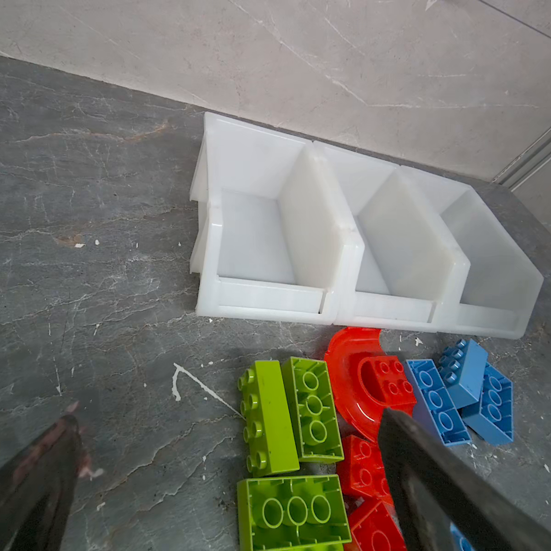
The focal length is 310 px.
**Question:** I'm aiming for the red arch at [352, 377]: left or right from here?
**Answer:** Right

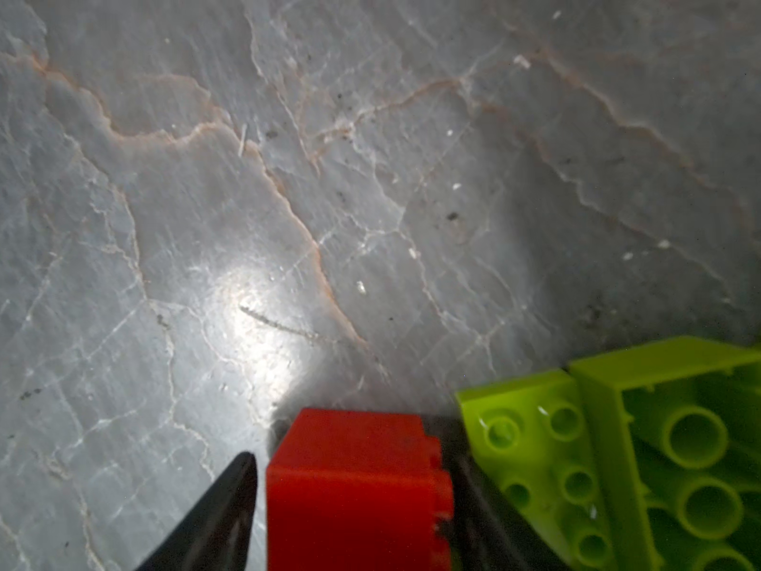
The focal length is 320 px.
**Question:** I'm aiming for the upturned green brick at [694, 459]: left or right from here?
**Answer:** Right

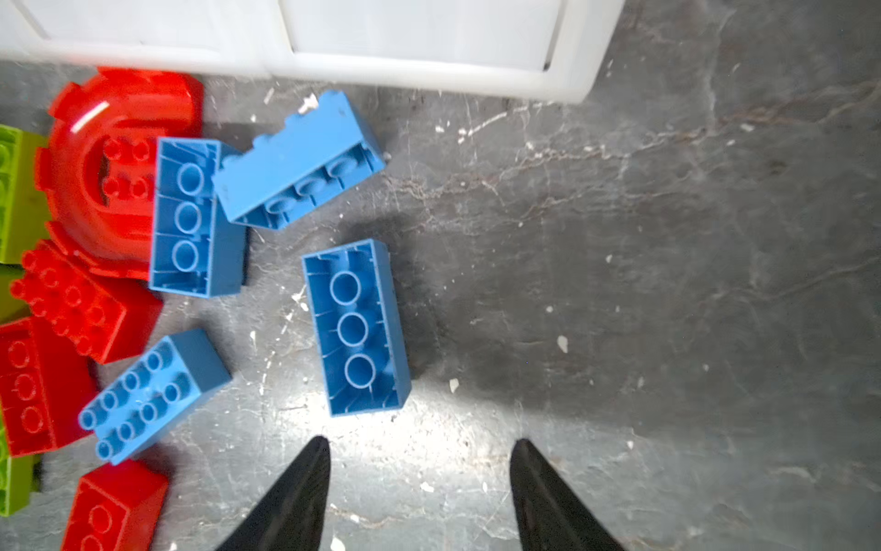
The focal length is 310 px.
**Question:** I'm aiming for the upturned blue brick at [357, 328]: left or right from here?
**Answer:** Left

